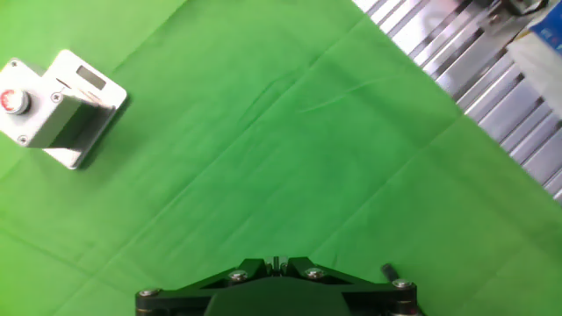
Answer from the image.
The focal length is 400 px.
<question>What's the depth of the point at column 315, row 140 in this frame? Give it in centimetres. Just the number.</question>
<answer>52</answer>
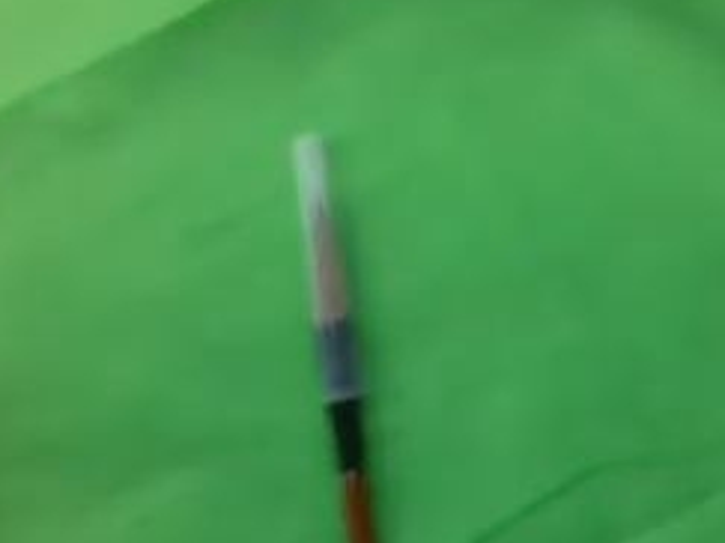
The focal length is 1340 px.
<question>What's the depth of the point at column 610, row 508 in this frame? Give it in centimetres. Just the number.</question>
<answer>35</answer>
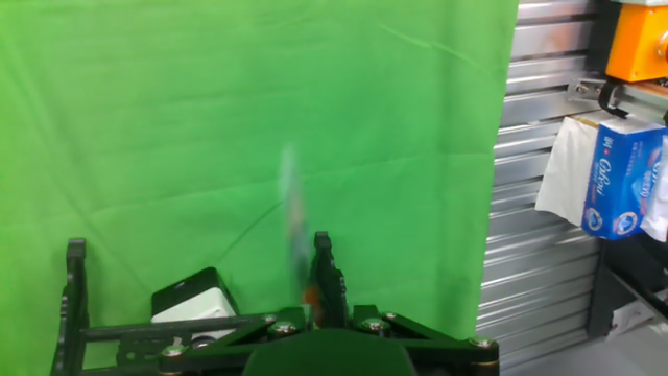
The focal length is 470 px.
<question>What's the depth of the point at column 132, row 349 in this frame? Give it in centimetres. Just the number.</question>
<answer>40</answer>
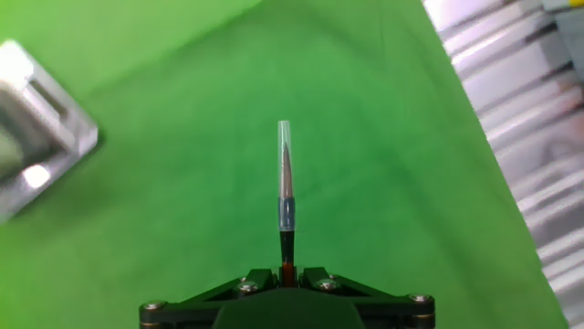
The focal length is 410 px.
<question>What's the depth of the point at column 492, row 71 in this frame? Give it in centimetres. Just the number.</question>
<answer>35</answer>
